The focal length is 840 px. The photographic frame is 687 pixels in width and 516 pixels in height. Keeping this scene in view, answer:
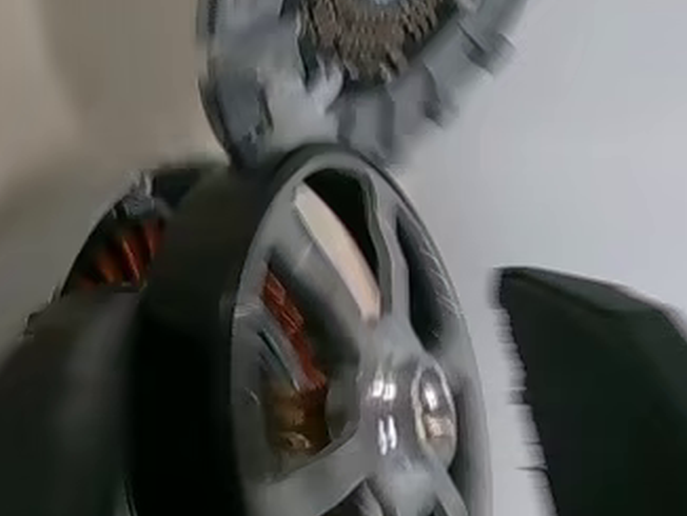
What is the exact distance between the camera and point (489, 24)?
0.573 feet

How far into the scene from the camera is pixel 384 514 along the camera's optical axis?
0.408 ft

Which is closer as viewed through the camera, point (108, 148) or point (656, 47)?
point (108, 148)

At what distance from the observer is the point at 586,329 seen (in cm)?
9.2

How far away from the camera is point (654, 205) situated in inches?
33.89

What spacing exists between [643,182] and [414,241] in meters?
0.768

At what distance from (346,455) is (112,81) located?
9.0 centimetres

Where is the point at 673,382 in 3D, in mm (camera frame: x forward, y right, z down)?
(82, 31, 11)

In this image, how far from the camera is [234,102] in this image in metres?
0.131

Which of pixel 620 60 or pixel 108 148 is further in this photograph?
pixel 620 60

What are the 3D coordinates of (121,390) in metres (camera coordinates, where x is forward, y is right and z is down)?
(0.094, -0.025, 0.015)

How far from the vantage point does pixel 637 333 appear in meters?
0.088

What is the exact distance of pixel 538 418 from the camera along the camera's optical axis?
101mm

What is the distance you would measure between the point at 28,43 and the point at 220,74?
0.110 feet

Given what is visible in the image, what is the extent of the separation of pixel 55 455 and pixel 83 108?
93 mm

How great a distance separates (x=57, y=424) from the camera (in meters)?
0.076

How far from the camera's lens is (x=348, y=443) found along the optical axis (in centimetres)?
12.2

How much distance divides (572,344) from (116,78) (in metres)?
0.109

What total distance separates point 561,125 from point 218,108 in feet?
2.630

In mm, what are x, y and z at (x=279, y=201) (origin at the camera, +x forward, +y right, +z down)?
(129, -10, -9)
